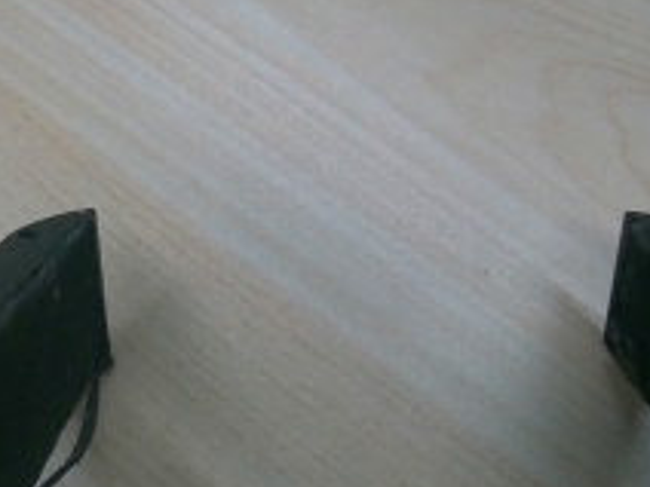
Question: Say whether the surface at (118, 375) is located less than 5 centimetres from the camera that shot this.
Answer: no

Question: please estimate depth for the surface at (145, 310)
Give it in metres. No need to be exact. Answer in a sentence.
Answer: The distance between the lens and the surface at (145, 310) is 0.11 metres.

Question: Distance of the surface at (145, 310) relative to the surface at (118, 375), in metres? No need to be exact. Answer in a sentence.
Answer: In the real scene, the surface at (118, 375) and the surface at (145, 310) are separated by 0.01 metres, point to point.

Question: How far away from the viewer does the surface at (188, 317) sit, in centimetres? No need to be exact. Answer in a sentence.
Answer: The depth of the surface at (188, 317) is 11 centimetres.

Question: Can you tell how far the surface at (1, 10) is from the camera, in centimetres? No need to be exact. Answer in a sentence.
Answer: Measured from the camera, the surface at (1, 10) is 13 centimetres away.

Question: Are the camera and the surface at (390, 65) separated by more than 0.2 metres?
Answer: no

